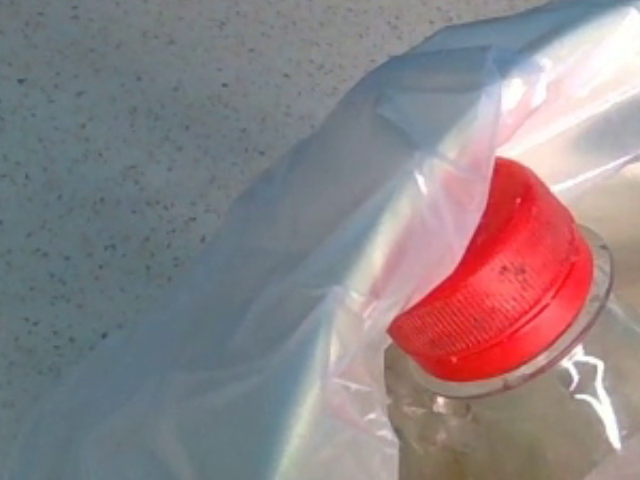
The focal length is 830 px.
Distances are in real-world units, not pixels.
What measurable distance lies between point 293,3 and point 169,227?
0.562ft

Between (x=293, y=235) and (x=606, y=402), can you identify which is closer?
(x=293, y=235)

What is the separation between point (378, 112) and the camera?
0.337 feet

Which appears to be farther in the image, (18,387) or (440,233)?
(18,387)

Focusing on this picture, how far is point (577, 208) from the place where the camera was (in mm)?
147

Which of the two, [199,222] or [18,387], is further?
[199,222]

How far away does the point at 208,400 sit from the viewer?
0.262 ft

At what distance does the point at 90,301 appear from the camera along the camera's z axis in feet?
1.239

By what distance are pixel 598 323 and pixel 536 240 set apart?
19mm

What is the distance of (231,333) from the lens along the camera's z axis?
0.279 feet

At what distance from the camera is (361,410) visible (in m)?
0.077

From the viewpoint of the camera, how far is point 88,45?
1.397 ft

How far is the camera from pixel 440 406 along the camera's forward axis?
0.410 ft

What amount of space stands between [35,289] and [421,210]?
12.30 inches

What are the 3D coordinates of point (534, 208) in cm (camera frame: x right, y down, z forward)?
(2.6, -0.4, 10.8)

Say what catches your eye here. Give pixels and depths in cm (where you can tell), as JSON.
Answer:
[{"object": "clear bag liner", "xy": [246, 376]}, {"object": "red-capped bottle", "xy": [502, 278], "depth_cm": 10.6}]

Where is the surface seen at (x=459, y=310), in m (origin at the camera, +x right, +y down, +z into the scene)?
(0.017, 0.009, 0.107)

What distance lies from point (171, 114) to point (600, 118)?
0.333 metres
